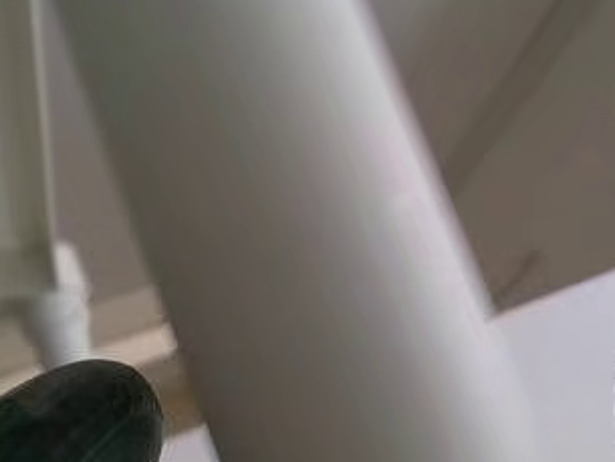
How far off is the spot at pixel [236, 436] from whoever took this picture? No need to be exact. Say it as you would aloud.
eight centimetres
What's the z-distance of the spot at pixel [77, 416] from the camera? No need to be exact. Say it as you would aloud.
eight centimetres
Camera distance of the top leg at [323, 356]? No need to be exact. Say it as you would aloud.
seven centimetres
